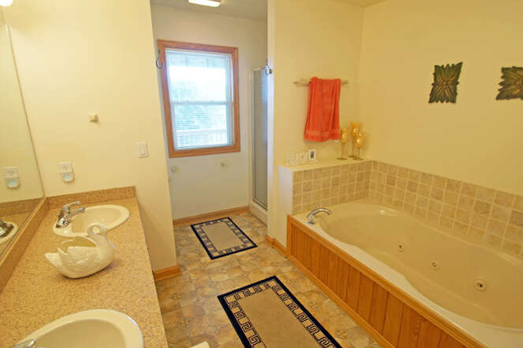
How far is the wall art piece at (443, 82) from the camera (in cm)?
215.0
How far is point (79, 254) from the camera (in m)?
1.063
